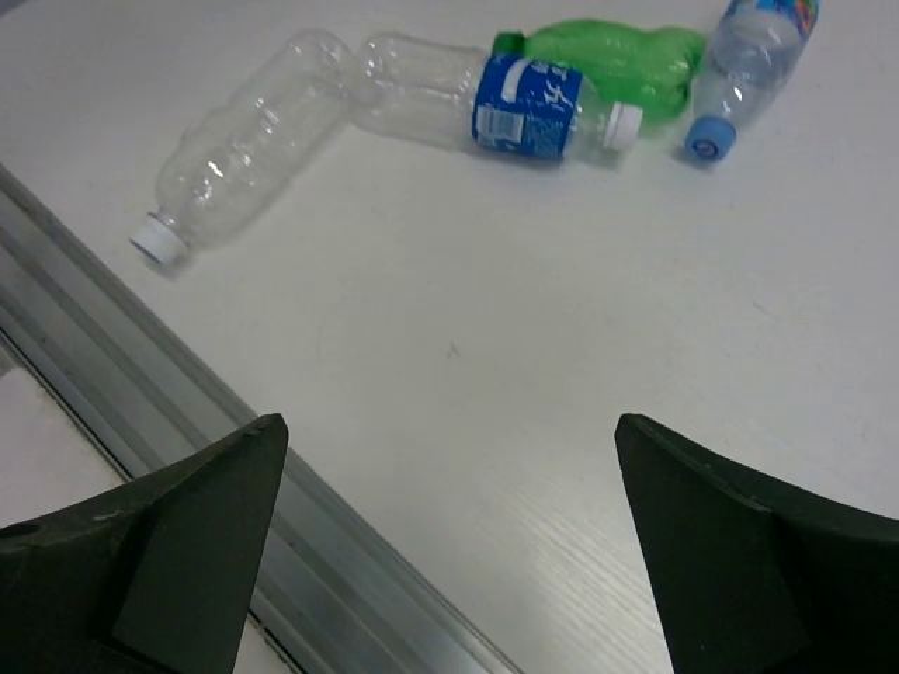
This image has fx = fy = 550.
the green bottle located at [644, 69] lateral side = right
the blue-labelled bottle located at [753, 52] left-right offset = right: 22.0 cm
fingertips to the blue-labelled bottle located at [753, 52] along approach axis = 33.6 cm
